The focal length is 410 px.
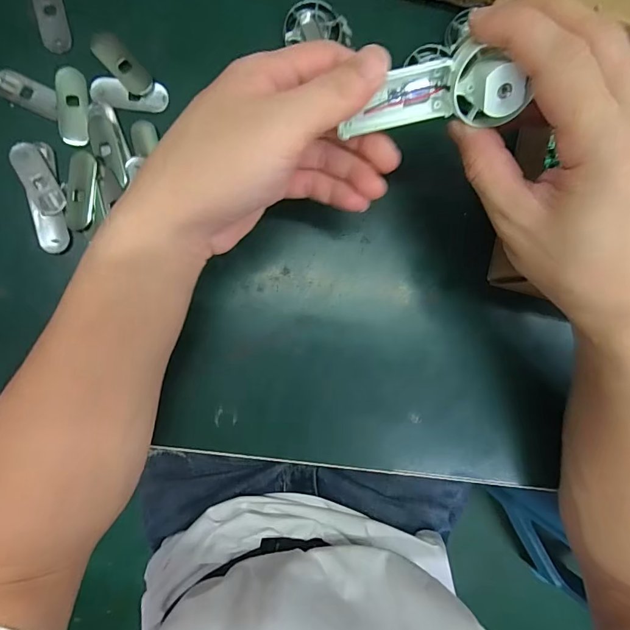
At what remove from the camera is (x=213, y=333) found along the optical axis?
27.7cm

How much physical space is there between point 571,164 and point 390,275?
0.134 meters

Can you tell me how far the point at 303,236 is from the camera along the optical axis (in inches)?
11.29

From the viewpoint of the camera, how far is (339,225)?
28.7cm

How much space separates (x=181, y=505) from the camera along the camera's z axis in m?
0.418

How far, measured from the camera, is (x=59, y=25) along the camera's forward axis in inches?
10.67

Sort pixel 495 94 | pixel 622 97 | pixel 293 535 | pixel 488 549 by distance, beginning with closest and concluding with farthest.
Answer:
1. pixel 622 97
2. pixel 495 94
3. pixel 293 535
4. pixel 488 549

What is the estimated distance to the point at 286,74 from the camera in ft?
0.594

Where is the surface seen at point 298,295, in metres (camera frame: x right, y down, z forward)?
(-0.011, -0.013, 0.282)

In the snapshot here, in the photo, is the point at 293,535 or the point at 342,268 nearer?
the point at 342,268

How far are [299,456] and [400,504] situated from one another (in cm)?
21.2

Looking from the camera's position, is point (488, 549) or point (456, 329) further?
point (488, 549)

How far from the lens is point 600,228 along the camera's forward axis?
167mm

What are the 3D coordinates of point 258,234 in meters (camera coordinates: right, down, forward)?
(-0.039, -0.056, 0.284)

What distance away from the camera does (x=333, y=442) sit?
28.0cm

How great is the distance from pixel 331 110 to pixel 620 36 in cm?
11.5

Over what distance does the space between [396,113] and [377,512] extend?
0.381 m

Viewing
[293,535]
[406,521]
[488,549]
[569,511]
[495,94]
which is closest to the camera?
[495,94]

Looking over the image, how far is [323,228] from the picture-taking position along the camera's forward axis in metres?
0.288

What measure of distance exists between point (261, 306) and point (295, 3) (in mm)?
206

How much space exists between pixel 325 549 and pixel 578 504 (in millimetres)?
200

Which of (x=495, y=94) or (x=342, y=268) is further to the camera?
(x=342, y=268)

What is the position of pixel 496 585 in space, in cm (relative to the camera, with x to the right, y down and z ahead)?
(22.1, 32.9, 49.5)
